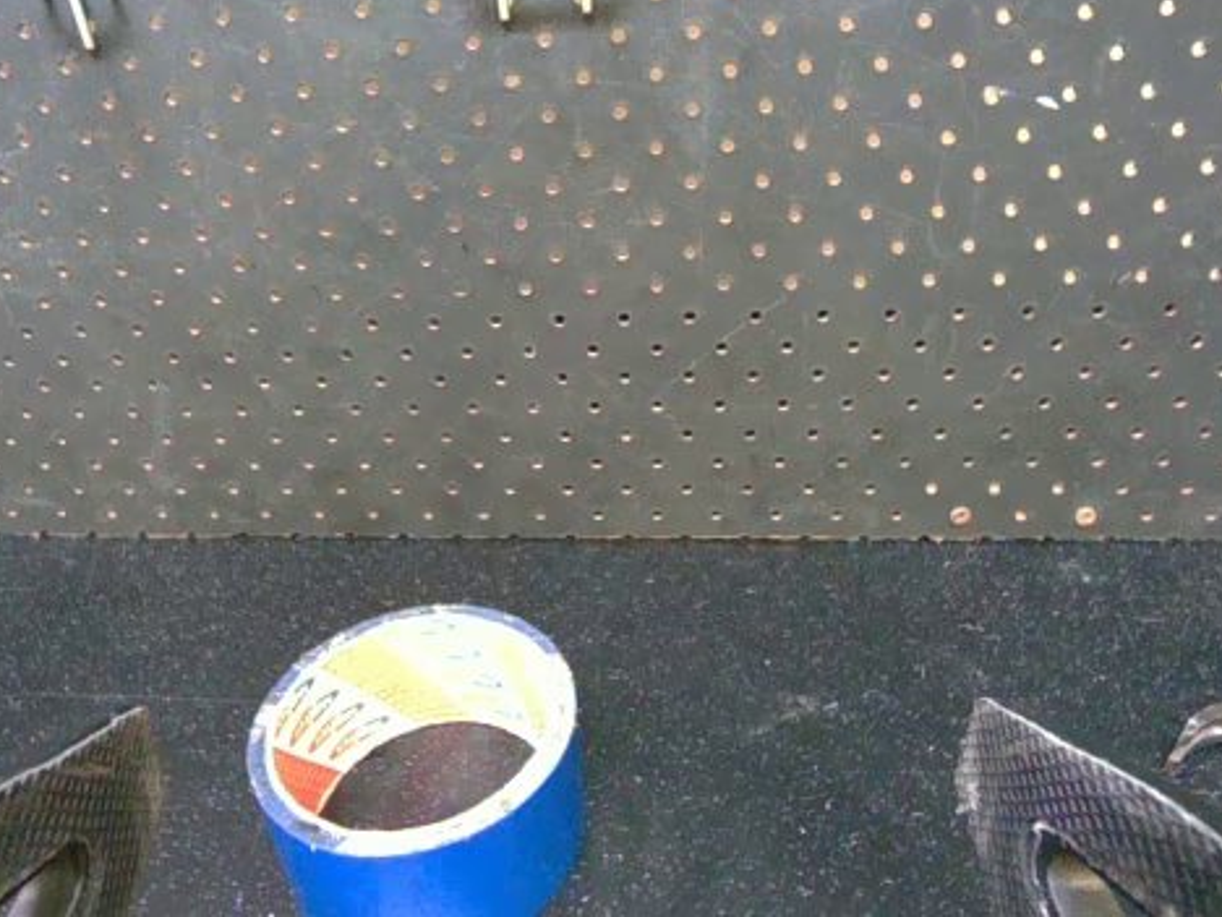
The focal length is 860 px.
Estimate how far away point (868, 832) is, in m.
0.255
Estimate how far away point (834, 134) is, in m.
0.297
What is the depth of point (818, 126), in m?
0.296
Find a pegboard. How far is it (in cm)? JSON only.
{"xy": [813, 254], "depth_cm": 31.7}
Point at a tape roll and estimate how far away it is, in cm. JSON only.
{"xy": [413, 738], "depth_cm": 29.7}
